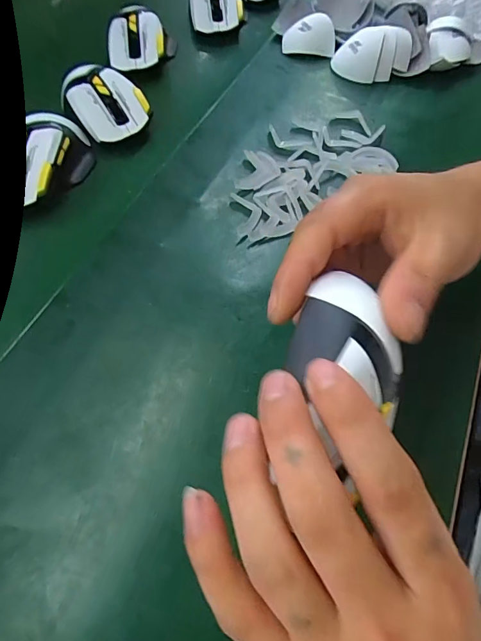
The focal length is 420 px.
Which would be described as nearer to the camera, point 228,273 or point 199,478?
point 199,478

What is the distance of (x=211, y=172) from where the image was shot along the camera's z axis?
0.38 metres

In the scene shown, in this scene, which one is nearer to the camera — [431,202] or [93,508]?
[431,202]

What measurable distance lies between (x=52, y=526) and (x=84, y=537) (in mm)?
20

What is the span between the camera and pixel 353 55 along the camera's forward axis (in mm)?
451

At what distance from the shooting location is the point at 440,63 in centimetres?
46.1

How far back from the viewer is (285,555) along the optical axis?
5.37 inches

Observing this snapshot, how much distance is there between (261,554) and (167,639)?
0.12m

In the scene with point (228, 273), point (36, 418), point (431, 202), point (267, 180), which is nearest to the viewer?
point (431, 202)

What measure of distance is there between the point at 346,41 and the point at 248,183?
0.782ft

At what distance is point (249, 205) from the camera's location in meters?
0.36

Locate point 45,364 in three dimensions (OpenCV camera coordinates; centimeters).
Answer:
(-13.1, 2.9, 28.2)

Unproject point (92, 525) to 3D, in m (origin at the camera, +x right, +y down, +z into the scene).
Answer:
(-0.083, 0.115, 0.236)

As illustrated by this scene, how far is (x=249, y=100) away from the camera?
434 mm

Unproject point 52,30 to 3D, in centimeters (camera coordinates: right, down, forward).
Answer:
(-24.1, -37.2, 54.1)

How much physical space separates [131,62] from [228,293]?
0.30 metres

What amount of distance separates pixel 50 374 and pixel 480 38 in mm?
583

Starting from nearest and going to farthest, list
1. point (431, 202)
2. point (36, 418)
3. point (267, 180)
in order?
point (431, 202), point (36, 418), point (267, 180)

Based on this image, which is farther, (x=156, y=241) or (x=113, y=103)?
(x=113, y=103)

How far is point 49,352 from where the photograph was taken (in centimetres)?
28.7

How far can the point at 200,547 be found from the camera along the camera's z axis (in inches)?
5.89

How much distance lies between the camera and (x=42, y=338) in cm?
29.3

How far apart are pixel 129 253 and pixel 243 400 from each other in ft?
0.49
